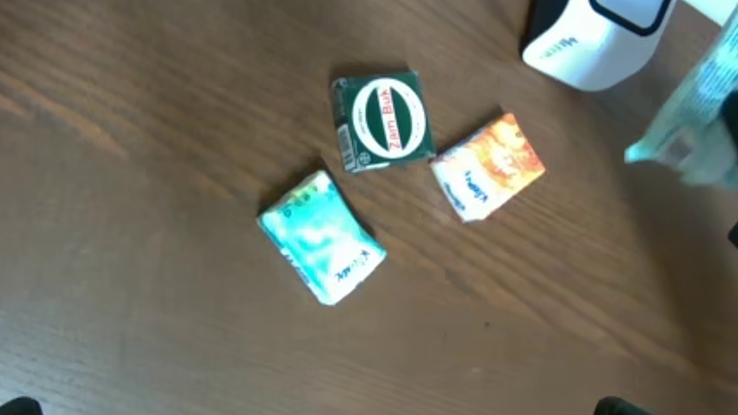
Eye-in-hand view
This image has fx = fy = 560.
[INFO] dist the surface at x=142, y=147 to the surface at x=712, y=95: 0.335 m.
[INFO] the surface at x=278, y=272 depth estimate: 0.377 m.
[INFO] the surface at x=68, y=393 range from camera: 0.312 m.
[INFO] the surface at x=261, y=340 camera distance: 0.366 m.
[INFO] viewer distance to the surface at x=330, y=302: 0.365 m.
[INFO] Distance (the surface at x=68, y=393, the surface at x=278, y=272): 0.150 m.
[INFO] the surface at x=80, y=114 z-depth: 0.336 m.
[INFO] depth reading for the surface at x=712, y=95: 0.329 m.
